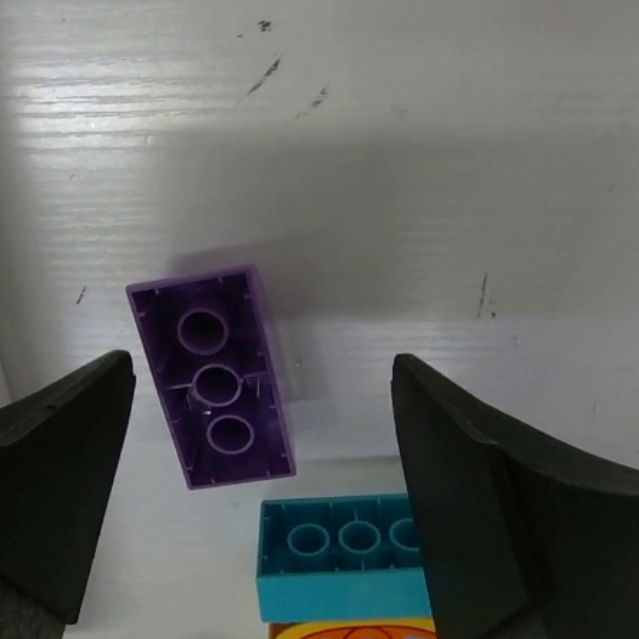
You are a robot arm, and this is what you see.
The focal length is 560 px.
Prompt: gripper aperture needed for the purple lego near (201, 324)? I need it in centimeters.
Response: About 3.0cm.

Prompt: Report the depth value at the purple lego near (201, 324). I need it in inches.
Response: About 5.7in.

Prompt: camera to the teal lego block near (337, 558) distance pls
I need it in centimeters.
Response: About 16.8cm.

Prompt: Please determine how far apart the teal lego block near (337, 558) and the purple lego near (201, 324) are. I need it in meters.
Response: About 0.084m.

